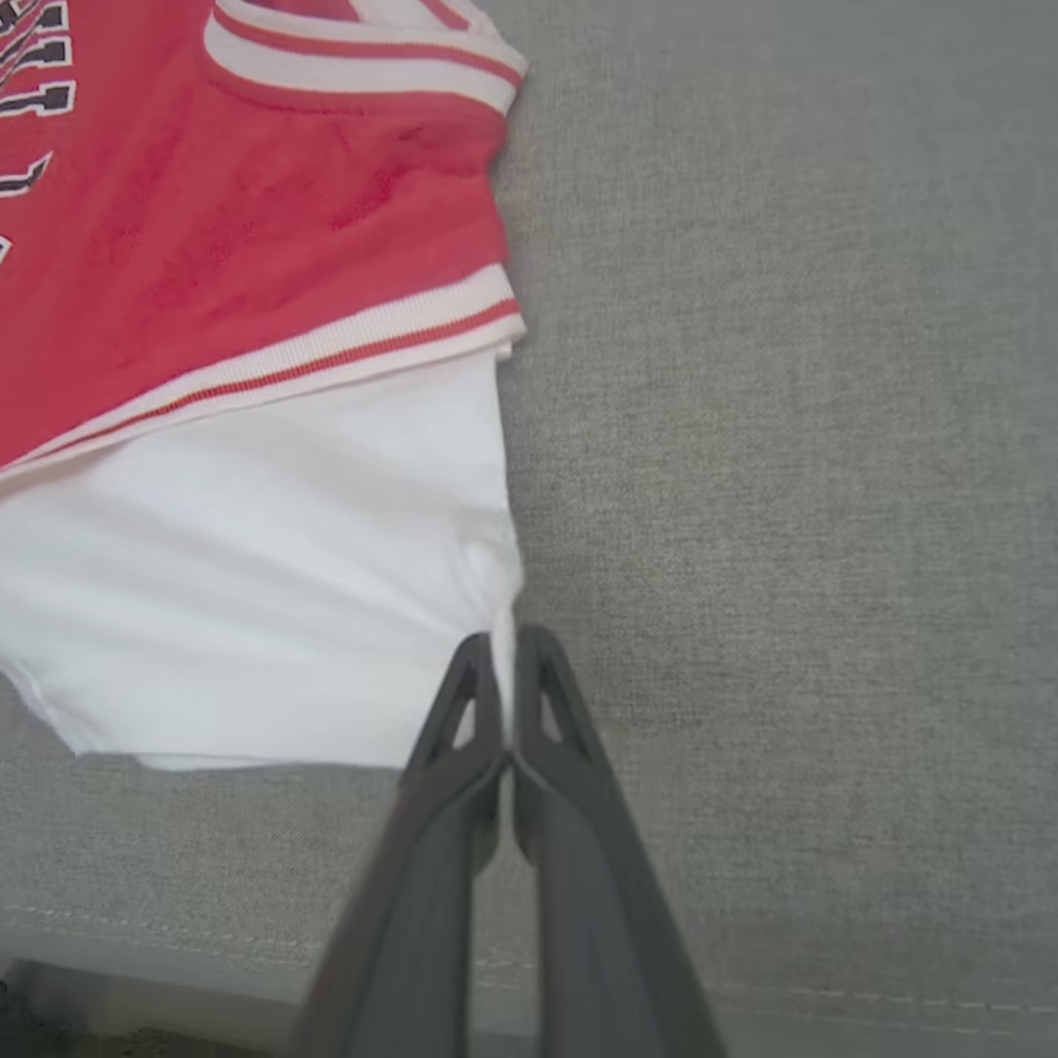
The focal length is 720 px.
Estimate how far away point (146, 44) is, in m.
0.20
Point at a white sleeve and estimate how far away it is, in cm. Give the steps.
Location: (265, 587)
Opposite edges: (191, 420), (273, 765)
Size in pixels = √((273 − 191)² + (765 − 420)²) = 355 px
Physical size ≈ 7.7 cm
Distance = focal length × physical size / size in pixels = 720 × 7.7 / 355 = 15.6 cm
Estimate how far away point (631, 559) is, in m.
0.15
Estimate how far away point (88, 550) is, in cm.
15.8
